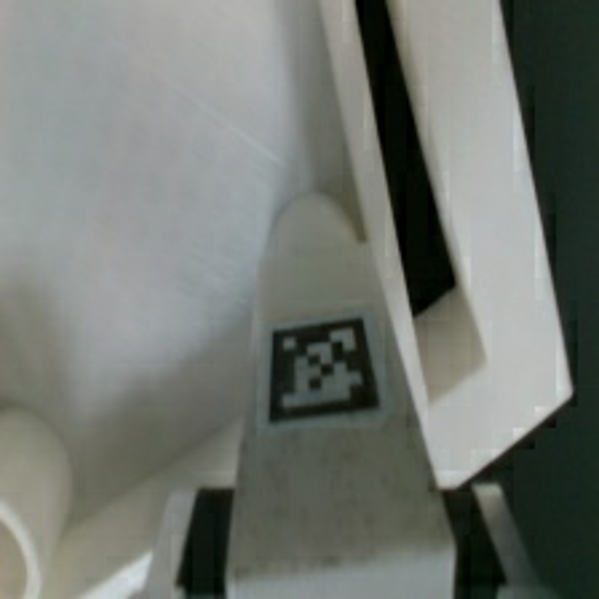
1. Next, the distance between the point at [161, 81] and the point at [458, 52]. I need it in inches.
3.1 inches
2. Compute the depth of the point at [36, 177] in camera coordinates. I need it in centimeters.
12.9 centimeters
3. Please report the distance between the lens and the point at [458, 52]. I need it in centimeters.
10.2 centimeters
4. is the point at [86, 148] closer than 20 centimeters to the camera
yes
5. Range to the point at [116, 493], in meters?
0.157 meters
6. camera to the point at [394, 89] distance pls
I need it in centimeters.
12.1 centimeters
